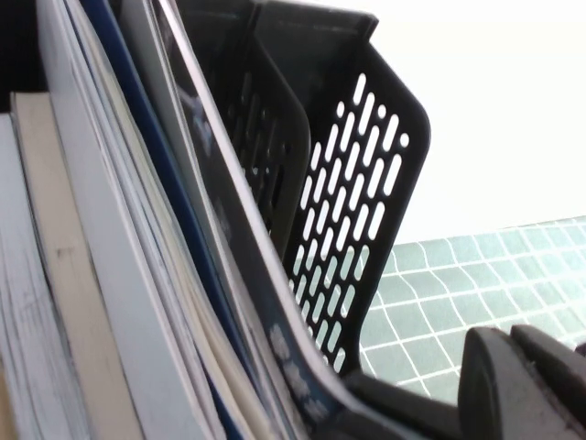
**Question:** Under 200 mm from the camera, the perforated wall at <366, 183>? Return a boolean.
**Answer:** false

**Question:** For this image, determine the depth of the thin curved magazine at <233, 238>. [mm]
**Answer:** 151

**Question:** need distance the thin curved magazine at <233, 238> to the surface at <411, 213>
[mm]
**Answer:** 482

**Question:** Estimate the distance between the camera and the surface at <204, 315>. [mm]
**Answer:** 140

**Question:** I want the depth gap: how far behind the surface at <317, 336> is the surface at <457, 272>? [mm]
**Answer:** 248

